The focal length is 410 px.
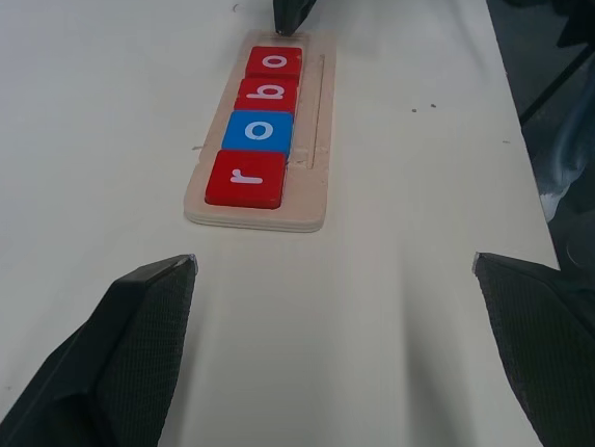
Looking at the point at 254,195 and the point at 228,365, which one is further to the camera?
the point at 254,195

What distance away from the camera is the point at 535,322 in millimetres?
79

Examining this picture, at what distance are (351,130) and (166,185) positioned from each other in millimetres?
111

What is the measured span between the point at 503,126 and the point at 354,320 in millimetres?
171

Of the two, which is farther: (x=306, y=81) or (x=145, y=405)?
(x=306, y=81)

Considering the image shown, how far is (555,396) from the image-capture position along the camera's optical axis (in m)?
0.07

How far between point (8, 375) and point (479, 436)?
0.17m

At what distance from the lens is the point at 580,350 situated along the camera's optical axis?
0.07 metres

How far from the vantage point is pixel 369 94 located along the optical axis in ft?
0.90

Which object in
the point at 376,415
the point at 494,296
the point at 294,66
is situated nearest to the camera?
the point at 494,296

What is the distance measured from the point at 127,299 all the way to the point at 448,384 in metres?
0.13

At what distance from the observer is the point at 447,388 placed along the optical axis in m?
0.15

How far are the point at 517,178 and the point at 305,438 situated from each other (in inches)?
7.03

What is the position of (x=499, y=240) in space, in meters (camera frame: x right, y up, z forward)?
(0.098, -0.008, 0.199)

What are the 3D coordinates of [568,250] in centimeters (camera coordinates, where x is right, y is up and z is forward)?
(25.3, -2.5, 38.0)

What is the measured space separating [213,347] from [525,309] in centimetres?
11.7

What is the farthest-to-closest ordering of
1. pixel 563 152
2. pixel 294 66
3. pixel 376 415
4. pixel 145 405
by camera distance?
pixel 563 152 > pixel 294 66 > pixel 376 415 > pixel 145 405

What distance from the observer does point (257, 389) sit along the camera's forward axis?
152 mm

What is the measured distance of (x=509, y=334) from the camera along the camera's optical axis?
8.7cm

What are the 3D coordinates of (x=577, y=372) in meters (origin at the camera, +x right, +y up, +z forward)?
(0.046, -0.025, 0.067)

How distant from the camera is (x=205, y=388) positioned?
0.15 metres

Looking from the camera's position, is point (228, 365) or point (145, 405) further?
point (228, 365)

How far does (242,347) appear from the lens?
162 millimetres
